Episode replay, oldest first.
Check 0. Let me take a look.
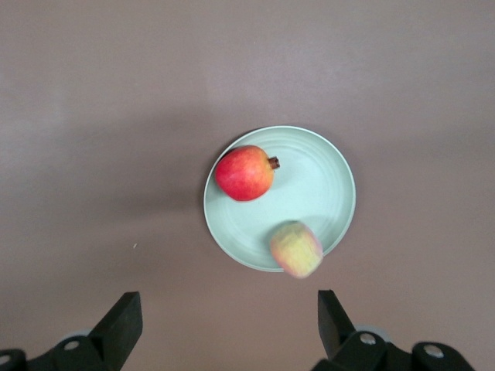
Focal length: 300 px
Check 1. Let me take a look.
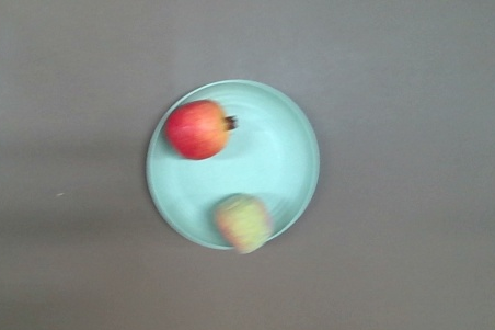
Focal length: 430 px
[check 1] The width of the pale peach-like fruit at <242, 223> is 6.7 centimeters.
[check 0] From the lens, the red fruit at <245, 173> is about 39.6 centimeters away.
